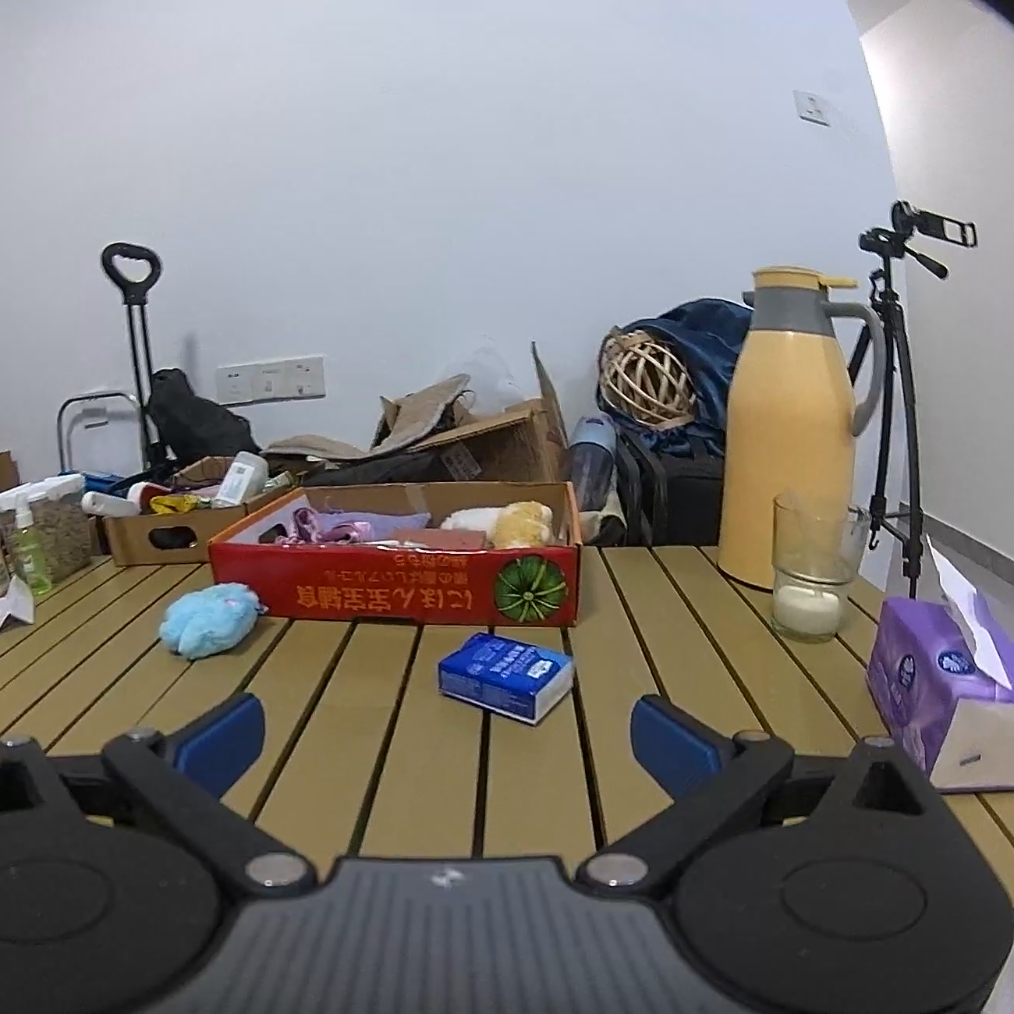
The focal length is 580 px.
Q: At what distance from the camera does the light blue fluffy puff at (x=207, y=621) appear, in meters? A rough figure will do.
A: 0.43m
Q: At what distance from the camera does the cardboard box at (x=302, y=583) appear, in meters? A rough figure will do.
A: 0.49m
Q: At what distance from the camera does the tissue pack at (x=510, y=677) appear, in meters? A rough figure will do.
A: 0.35m
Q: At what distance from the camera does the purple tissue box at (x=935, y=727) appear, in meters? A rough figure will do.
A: 0.22m
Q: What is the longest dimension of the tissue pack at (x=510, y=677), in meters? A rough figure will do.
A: 0.08m
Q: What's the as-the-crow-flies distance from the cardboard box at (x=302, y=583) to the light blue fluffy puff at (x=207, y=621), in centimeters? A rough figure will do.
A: 9cm
